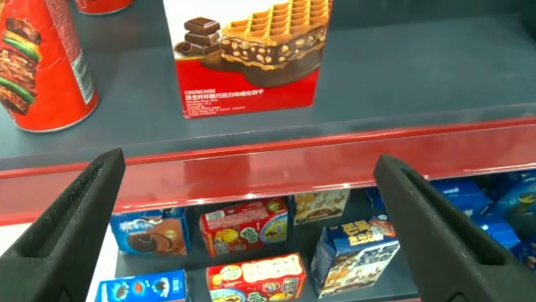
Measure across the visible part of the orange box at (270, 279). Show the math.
True size ≈ 13.9 cm
Opposite edges: (210, 290), (305, 274)
Size in the image = √((305 - 210)² + (290 - 274)²) = 96 px
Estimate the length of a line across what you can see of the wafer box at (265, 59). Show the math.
True size ≈ 8.9 cm
Opposite edges: (175, 59), (320, 59)
Size in the image = 320 - 175 = 145 px
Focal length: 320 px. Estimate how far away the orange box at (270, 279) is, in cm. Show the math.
Depth = focal length · true size / size in the image = 320 · 13.9 / 96 = 46.3 cm
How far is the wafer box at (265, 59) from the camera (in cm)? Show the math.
Depth = focal length · true size / size in the image = 320 · 8.9 / 145 = 19.6 cm
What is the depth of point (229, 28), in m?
0.179
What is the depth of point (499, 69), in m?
0.247
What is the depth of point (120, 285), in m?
0.460
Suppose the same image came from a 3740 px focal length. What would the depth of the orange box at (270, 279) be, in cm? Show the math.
Depth = focal length · true size / size in the image = 3740 · 13.9 / 96 = 541.5 cm
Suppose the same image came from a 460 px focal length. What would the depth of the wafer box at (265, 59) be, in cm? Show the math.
Depth = focal length · true size / size in the image = 460 · 8.9 / 145 = 28.2 cm
